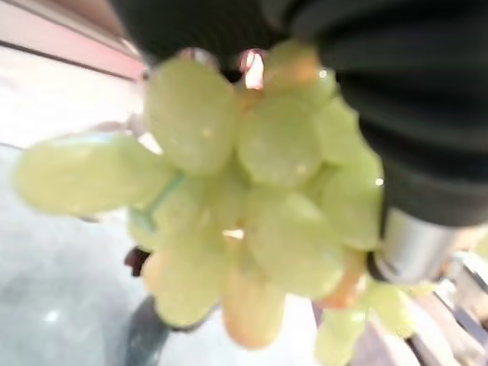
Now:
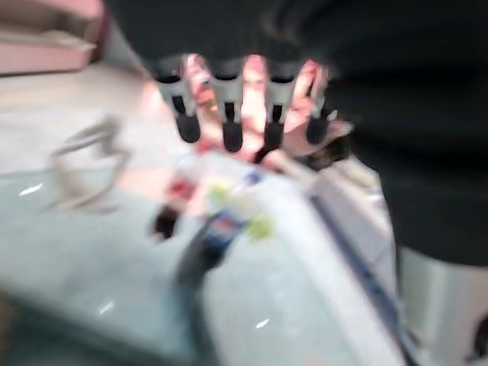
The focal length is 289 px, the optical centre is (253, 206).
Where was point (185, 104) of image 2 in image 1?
moved
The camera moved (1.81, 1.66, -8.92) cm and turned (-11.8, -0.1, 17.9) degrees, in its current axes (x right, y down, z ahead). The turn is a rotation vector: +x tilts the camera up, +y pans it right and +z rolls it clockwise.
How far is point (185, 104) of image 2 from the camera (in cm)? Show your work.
Same point in image 1: it moved, so can't triangulate
Estimated depth ≈ 17.7 cm
